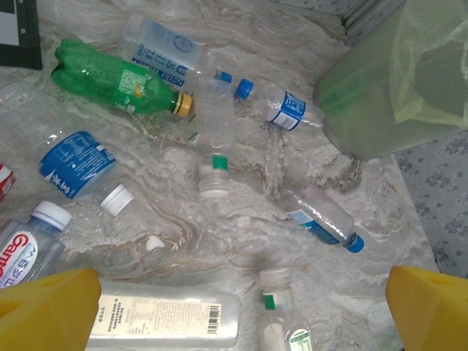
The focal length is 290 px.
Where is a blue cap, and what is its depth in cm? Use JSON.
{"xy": [244, 89], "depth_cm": 45.9}
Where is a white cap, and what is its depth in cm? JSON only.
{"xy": [47, 211], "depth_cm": 27.4}
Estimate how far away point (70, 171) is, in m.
0.279
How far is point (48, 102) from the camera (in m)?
0.293
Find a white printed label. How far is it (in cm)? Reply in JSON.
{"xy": [18, 255], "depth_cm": 24.3}
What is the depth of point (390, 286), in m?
0.091
